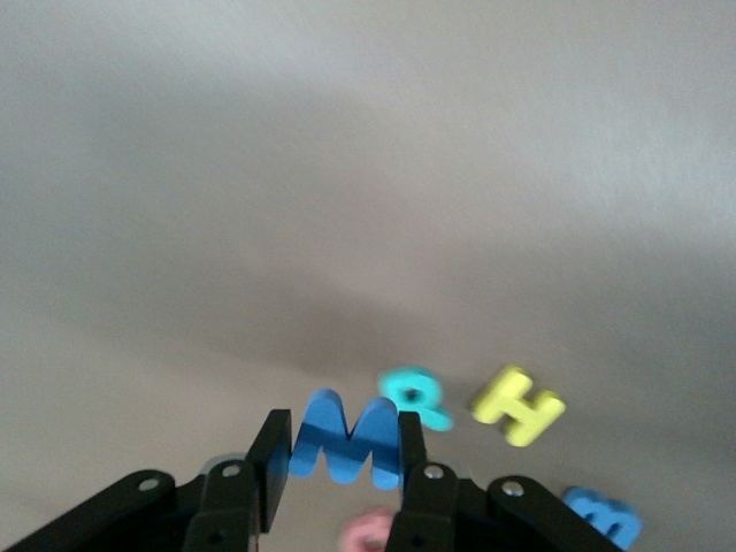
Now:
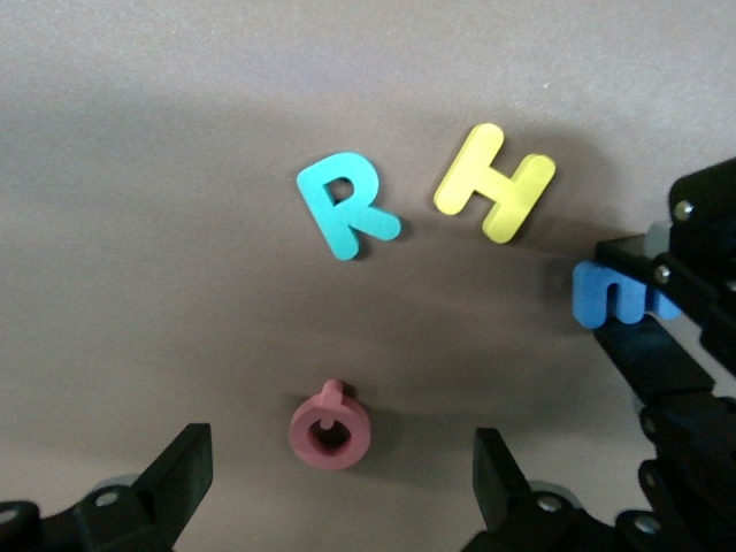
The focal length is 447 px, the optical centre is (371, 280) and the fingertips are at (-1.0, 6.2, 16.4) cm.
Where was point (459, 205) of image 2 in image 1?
[494, 419]
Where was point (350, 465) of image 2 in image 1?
out of view
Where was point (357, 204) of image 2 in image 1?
[422, 407]
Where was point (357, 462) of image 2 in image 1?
out of view
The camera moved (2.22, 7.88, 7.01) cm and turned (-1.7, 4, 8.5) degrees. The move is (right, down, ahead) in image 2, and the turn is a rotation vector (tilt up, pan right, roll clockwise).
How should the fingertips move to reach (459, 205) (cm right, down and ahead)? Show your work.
In image 1: (494, 419)
Lens distortion: small
With the camera's turn undone = (494, 419) rotated by (1.7, -4, -8.5) degrees = (478, 385)
Shift in y = 385 − 205 = 180 px
Pixels from centre = 385 − 280 = 105 px
Depth = (focal length × move down − pixels from centre × move ahead) / shift = (447 × 7.88 − 105 × 7.01) / 180 = (3522.36 − 736.05) / 180 = 2786.31 / 180 = 15.5 cm
Right of the camera = (x − centre x) × depth / focal length = (459 − 371) × 15.5 / 447 = 3.1 cm
Down from the camera = (y − centre y) × depth / focal length = (205 − 280) × 15.5 / 447 = -2.6 cm
Offset = (right, down, depth) − fingertips = (3.1, -2.6, 15.5) − (-1.0, 6.2, 16.4) = (4.1, -8.8, -0.9) cm
Between the fingers? no
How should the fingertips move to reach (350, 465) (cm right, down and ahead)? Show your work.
In image 1: out of view, so can't triangulate
Depth by eye ≈ 18.0 cm
Right of the camera = (x − centre x) × depth / focal length = (350 − 371) × 18.0 / 447 = -0.8 cm
Down from the camera = (y − centre y) × depth / focal length = (465 − 280) × 18.0 / 447 = 7.4 cm
Offset = (right, down, depth) − fingertips = (-0.8, 7.4, 18.0) − (-1.0, 6.2, 16.4) = (0.2, 1.2, 1.6) cm
Between the fingers? maybe
